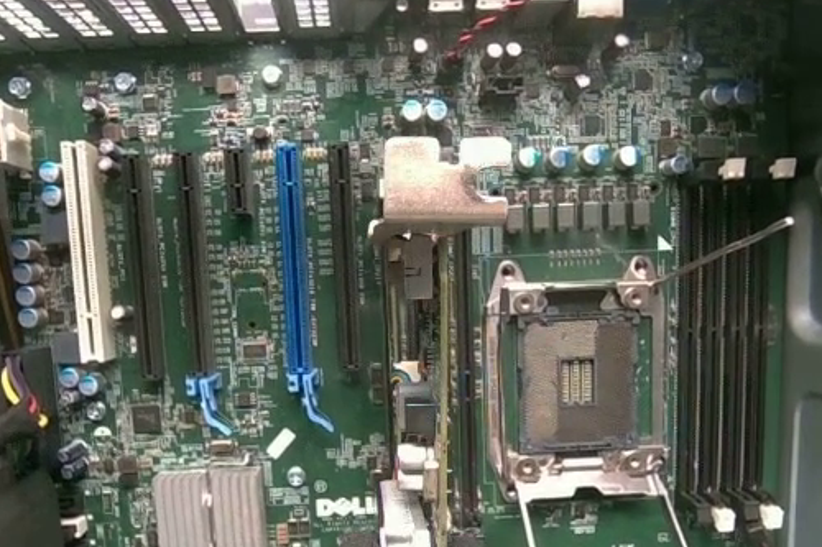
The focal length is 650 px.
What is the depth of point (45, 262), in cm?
26.3
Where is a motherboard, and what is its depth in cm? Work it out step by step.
Position in the image: (273, 347)
Edges: (19, 300), (778, 309)
Size in the image = sqrt((778 - 19)^2 + (309 - 300)^2) = 759 px
Physical size: about 31.6 cm
Distance from the camera = focal length * physical size / size in the image = 650 * 31.6 / 759 = 27.1 cm
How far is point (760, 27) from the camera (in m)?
0.26
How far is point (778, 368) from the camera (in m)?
0.28
